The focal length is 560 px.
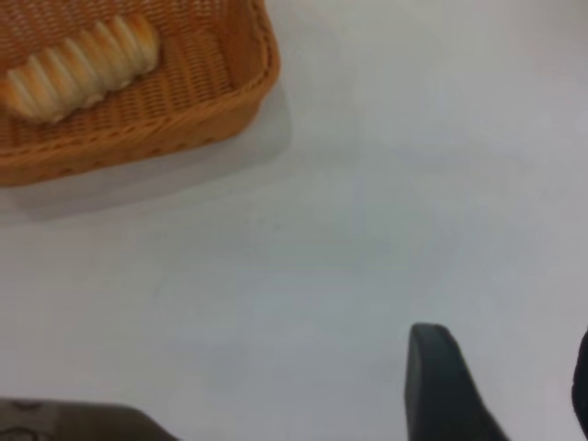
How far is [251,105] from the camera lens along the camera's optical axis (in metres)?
0.426

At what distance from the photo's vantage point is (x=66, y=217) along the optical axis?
1.525ft

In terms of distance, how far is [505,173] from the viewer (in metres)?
0.474

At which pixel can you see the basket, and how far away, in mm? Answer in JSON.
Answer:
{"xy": [262, 55], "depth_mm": 422}

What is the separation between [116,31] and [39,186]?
14.5 cm

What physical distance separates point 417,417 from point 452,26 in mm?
527

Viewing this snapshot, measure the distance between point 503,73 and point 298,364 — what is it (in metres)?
0.328

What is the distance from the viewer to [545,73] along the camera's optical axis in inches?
20.43

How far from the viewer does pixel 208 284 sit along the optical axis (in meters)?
0.436

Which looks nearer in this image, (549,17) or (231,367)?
(231,367)

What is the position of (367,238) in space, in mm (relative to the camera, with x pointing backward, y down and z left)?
(-451, 11, -63)

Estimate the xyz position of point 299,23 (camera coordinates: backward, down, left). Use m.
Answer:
(-0.553, -0.199, -0.010)

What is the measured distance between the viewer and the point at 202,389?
402mm

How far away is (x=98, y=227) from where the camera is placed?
460 millimetres

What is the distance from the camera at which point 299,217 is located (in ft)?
1.511

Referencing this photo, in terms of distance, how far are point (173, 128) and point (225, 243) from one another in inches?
4.02

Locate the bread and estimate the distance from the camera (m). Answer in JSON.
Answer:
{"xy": [79, 70], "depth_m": 0.455}

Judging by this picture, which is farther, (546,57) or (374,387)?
(546,57)
